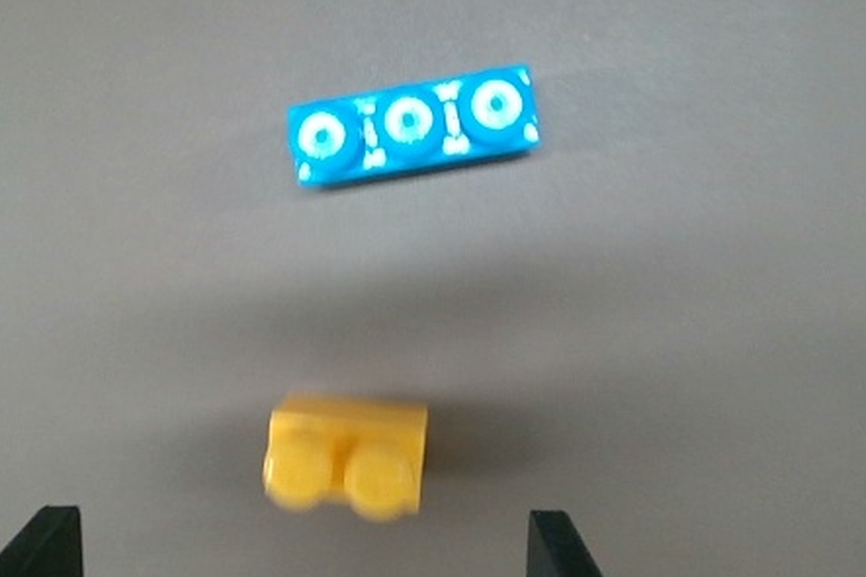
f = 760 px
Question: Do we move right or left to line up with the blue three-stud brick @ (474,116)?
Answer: Right

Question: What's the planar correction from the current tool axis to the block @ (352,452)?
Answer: Right 9 millimetres, down 30 millimetres

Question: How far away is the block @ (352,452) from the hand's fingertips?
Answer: Roughly 127 millimetres

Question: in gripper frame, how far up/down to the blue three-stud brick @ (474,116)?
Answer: Up 97 millimetres

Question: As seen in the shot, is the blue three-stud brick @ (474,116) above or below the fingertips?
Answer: Above

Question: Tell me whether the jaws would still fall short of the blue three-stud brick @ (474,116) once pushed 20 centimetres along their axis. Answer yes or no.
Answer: No

